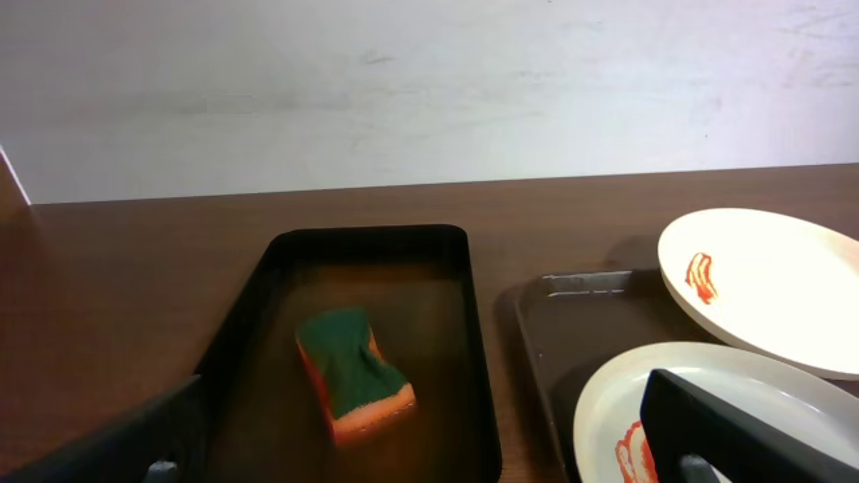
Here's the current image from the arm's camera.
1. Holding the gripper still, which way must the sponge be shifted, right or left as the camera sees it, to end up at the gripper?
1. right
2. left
1
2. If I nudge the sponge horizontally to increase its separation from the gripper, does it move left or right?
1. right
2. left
2
